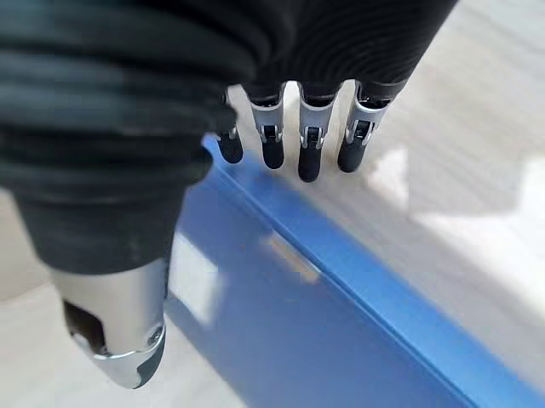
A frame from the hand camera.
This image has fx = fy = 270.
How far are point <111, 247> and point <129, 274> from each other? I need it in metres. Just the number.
0.009
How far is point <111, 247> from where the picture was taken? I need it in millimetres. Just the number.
56
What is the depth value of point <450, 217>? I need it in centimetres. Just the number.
16.7
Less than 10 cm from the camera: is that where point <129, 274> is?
Yes
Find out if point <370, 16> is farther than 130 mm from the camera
No
